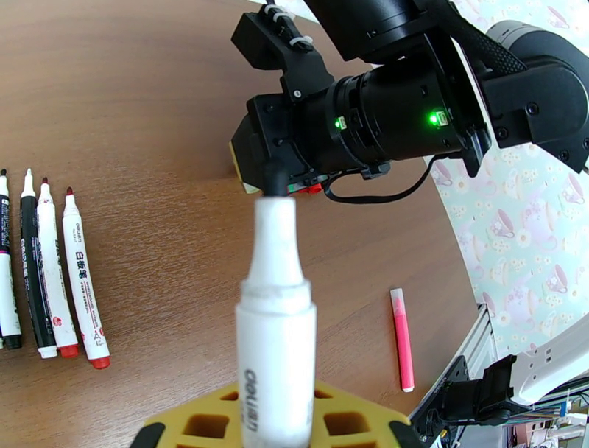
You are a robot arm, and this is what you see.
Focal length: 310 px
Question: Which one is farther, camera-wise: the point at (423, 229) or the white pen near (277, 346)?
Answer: the point at (423, 229)

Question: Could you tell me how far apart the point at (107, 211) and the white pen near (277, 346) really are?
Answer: 8 inches

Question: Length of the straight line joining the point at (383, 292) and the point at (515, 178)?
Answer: 17 inches

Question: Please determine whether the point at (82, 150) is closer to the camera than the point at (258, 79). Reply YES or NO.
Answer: YES

